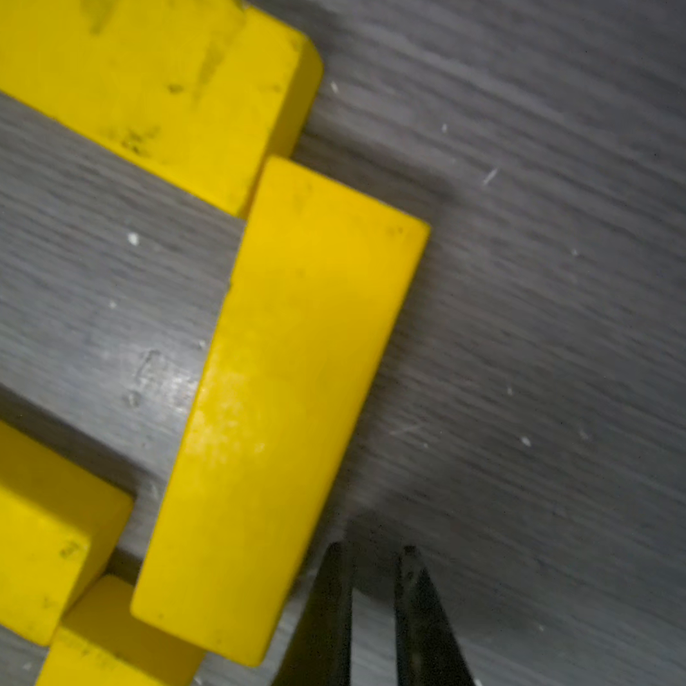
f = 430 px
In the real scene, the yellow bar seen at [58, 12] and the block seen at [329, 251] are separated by 2in, point to point.
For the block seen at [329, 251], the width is 1in.
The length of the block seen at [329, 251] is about 4in.
